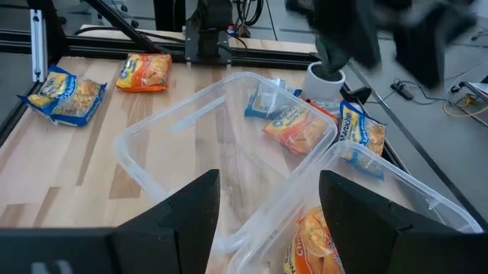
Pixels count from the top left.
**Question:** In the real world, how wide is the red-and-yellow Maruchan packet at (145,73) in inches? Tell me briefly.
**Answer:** Looks like 4.1 in.

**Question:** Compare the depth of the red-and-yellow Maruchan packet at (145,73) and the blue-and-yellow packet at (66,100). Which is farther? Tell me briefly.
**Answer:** The red-and-yellow Maruchan packet, I'd say.

